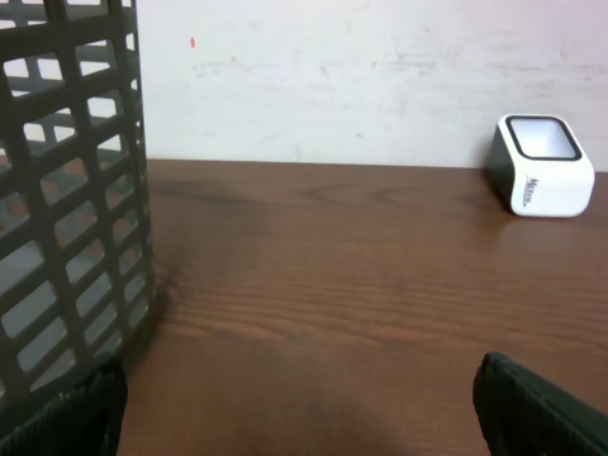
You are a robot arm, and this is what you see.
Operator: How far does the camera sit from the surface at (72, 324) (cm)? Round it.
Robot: 21
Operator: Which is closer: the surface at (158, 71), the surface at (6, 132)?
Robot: surface at (6, 132)
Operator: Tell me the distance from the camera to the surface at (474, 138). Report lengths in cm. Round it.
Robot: 57
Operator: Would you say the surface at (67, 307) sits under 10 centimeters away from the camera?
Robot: no
